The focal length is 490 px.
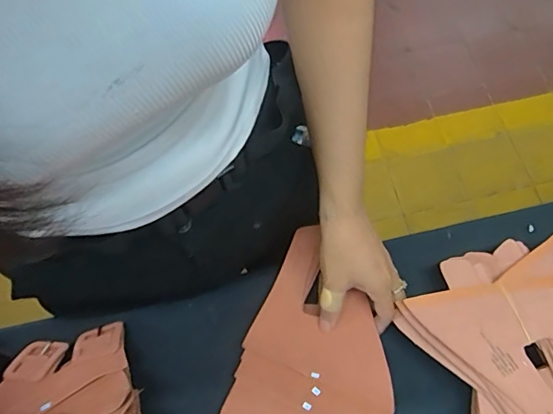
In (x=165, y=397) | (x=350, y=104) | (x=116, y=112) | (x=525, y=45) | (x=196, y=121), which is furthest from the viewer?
(x=525, y=45)

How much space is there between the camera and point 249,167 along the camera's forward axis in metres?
0.41

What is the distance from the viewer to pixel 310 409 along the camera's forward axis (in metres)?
0.44

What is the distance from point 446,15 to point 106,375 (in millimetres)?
1756

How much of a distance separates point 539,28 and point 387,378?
1.69m

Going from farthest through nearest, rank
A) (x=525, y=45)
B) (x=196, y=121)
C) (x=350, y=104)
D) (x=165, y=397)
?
(x=525, y=45)
(x=165, y=397)
(x=350, y=104)
(x=196, y=121)

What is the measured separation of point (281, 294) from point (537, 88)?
141.9 cm

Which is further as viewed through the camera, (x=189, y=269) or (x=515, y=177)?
(x=515, y=177)

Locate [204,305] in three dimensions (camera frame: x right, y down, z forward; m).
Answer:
(-0.077, 0.108, 0.530)

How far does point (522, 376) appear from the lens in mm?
395

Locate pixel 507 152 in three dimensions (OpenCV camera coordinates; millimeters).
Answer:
(717, -168, 1462)

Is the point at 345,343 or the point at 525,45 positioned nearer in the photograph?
the point at 345,343

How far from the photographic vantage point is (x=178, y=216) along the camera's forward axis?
1.282 feet

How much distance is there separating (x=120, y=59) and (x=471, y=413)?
16.38 inches

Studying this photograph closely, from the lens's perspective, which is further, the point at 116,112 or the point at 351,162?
the point at 351,162

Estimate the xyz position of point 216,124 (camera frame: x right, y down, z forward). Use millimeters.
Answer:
(-41, -57, 355)

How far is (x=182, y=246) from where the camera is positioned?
1.329ft

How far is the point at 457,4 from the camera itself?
1831 mm

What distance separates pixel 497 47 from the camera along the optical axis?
5.496 feet

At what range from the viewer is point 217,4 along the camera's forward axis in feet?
0.74

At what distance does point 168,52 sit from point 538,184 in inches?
56.31

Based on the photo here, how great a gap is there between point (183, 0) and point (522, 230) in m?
0.46

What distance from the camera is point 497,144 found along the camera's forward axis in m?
1.48
